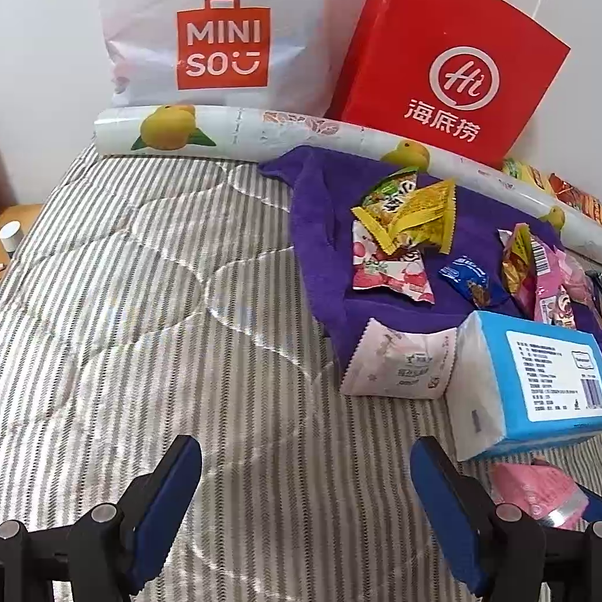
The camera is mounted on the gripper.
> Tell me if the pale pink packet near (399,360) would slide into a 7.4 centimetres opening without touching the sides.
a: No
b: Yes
b: Yes
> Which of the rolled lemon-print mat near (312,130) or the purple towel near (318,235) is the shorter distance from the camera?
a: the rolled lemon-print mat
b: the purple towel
b: the purple towel
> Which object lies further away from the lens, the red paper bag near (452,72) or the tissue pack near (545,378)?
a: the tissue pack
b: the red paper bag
b: the red paper bag
